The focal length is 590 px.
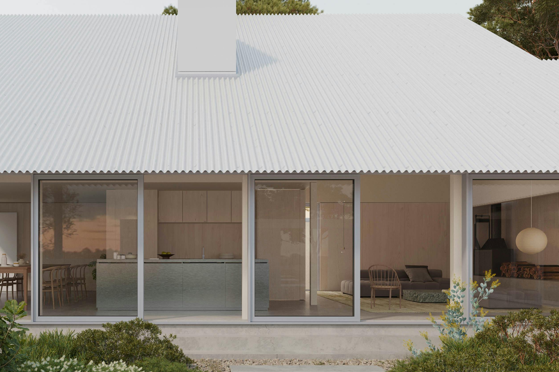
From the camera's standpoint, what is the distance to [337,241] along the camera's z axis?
943cm

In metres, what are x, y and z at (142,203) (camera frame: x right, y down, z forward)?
(-2.16, 0.28, 9.21)

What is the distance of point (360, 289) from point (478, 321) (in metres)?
2.97

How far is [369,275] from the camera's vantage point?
14.0 m

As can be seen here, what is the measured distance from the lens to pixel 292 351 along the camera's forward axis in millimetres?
8959

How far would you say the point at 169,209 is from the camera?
1513 cm

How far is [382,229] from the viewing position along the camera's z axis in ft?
53.5

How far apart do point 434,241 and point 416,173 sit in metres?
7.64

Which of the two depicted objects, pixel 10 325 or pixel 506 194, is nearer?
pixel 10 325

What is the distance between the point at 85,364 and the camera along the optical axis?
6.52 metres

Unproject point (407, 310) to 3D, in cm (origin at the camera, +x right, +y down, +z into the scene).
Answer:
(233, 228, 1089)

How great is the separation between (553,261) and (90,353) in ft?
23.1

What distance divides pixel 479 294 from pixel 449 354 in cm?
421

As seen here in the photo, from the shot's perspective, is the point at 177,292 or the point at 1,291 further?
the point at 1,291

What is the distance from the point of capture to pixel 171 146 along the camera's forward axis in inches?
374

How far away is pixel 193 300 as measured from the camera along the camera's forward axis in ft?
33.7

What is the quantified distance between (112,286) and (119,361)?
3.05m

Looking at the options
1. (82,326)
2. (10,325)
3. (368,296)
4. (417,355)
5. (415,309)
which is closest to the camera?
(10,325)

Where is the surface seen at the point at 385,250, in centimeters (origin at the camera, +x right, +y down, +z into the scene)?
(289, 177, 1626)

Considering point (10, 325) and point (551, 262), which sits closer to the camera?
point (10, 325)

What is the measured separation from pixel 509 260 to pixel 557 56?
51.7 ft

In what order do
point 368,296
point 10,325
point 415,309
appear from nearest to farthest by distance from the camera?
point 10,325 → point 415,309 → point 368,296

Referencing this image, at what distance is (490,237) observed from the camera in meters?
9.44
